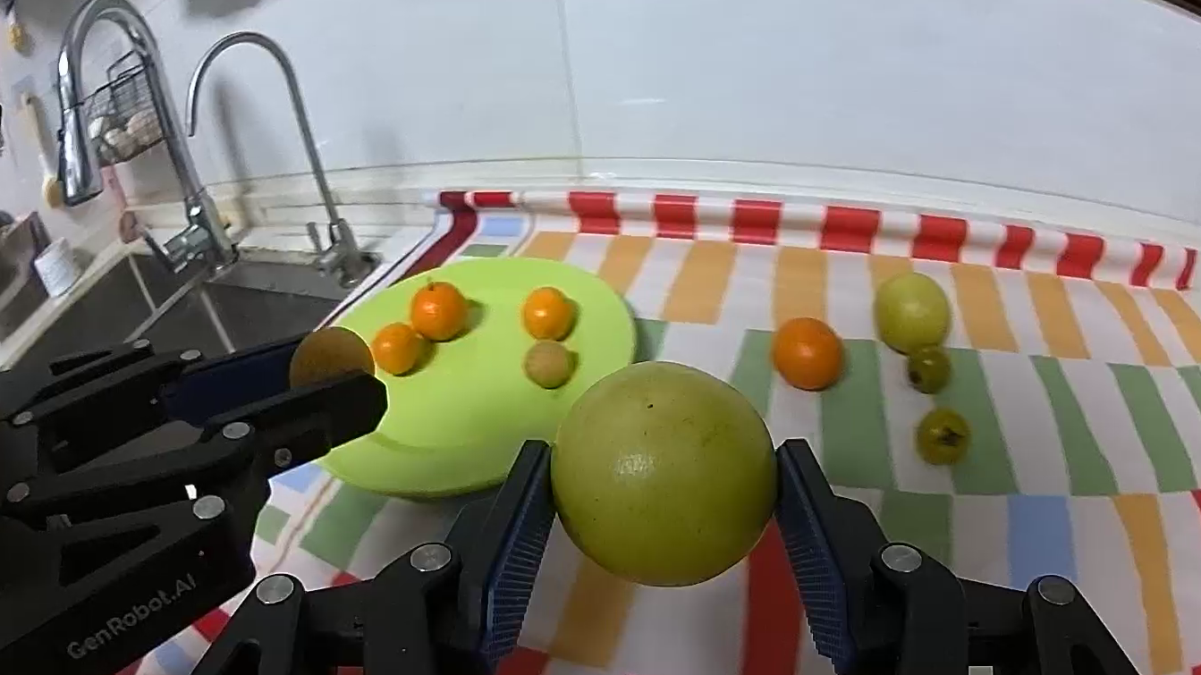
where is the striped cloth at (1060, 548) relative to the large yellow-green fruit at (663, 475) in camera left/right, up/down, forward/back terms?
right by 19.3 centimeters; down by 8.8 centimeters; forward by 10.3 centimeters
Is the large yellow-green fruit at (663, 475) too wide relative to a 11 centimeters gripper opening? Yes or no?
no
